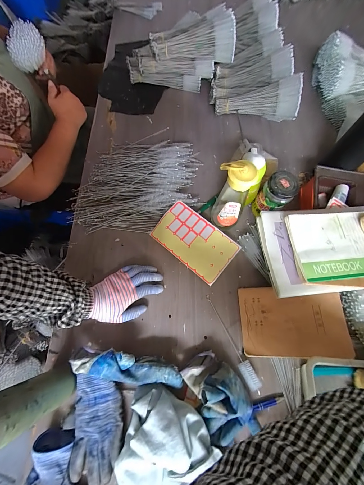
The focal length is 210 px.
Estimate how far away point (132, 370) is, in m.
0.379
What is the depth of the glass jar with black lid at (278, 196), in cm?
49.0
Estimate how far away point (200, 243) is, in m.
0.508
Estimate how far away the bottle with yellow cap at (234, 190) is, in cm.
44.5
